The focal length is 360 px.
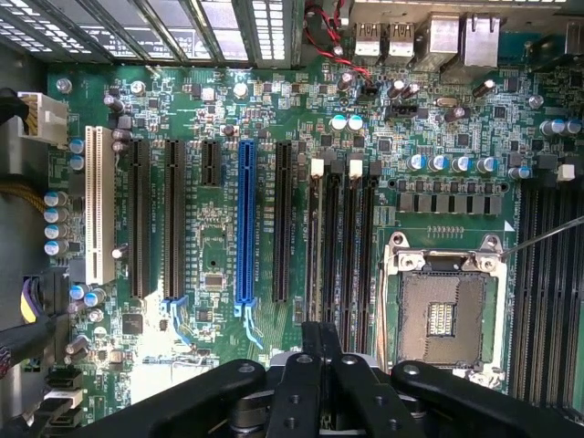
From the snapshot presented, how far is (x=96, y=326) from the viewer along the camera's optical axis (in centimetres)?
21.1

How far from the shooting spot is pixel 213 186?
204mm

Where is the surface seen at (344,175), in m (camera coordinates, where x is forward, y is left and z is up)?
(0.203, -0.030, 0.027)

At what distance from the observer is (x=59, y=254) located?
0.205 meters

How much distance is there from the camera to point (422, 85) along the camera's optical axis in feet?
0.670

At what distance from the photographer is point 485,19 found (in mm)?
173

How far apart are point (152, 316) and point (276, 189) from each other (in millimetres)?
105

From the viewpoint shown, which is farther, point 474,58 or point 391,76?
point 391,76

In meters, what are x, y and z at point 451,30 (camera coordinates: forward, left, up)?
(0.175, -0.079, 0.095)

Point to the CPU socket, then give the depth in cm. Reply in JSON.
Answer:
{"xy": [443, 315], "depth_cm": 21.1}

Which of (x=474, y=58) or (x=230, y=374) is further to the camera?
(x=474, y=58)

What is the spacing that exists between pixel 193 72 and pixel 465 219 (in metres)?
0.178

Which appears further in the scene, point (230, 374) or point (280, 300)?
point (280, 300)

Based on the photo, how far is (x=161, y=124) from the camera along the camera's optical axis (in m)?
0.205

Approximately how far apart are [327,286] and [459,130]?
119mm

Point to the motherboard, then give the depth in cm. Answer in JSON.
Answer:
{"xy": [275, 119], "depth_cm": 20.5}

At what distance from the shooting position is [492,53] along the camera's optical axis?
0.575 ft

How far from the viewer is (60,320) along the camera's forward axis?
199 millimetres

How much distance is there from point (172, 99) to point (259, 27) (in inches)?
2.89
